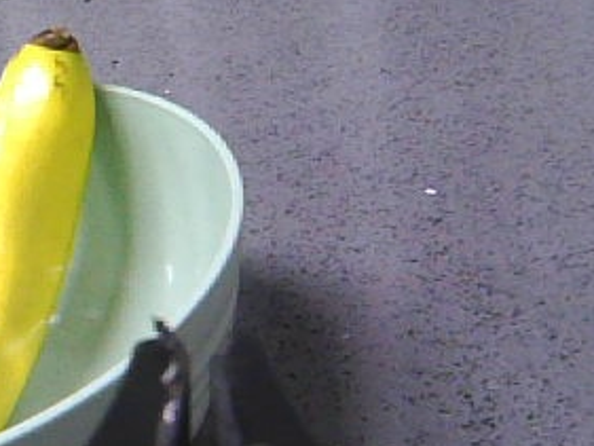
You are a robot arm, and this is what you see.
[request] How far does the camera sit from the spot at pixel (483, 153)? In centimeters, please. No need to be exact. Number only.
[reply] 49
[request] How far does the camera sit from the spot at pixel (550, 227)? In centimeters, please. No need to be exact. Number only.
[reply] 44
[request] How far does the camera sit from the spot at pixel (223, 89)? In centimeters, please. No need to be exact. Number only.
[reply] 58
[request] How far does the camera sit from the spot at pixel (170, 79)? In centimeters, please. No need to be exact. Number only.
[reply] 60
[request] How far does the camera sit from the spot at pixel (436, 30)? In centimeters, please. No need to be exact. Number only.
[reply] 62
